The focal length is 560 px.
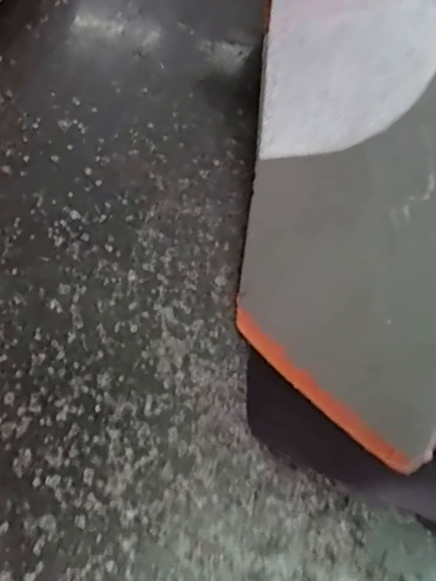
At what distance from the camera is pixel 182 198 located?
19.2cm

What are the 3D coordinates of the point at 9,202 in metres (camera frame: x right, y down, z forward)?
(-0.071, -0.030, 0.181)

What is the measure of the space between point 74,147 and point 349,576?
0.516ft

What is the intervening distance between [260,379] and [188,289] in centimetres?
3.6

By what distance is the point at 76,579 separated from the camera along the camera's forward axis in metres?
0.150

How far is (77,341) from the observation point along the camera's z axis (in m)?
0.170

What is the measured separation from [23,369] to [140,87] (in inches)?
4.47

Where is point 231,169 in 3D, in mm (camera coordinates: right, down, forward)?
(4, -44, 200)

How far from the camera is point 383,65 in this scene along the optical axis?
0.174 m

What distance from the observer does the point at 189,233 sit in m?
0.190

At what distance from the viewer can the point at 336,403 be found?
6.20 inches

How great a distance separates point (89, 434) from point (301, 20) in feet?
0.483

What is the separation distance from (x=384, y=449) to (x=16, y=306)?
0.111 metres

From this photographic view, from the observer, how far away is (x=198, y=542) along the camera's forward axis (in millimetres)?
160

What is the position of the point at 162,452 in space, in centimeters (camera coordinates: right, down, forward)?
(-1.7, 4.6, 16.5)

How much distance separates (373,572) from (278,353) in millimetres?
63

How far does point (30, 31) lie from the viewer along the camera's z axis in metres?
0.205

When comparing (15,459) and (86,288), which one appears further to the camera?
(86,288)

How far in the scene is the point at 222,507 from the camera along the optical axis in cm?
16.3
